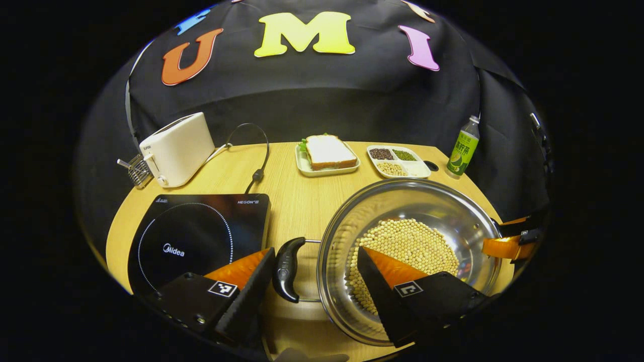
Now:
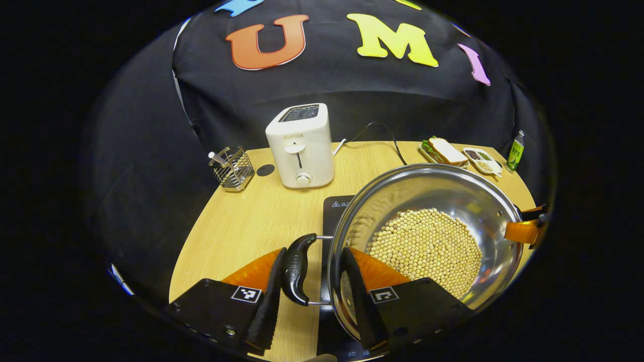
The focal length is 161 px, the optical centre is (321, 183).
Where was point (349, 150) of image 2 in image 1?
[227, 154]
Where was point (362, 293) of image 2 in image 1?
on the gripper
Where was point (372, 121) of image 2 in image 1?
[264, 123]
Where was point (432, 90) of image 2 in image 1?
[342, 82]
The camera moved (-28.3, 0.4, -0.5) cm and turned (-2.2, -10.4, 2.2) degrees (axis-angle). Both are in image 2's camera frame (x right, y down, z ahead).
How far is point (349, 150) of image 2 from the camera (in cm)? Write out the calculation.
Same point in image 1: (227, 154)
Lens distortion: too large to triangulate
Depth by eye ≈ 45.2 cm
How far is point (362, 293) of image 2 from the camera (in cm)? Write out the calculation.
Same point in image 1: it moves with the camera, so can't triangulate
Depth by eye ≈ 6.7 cm
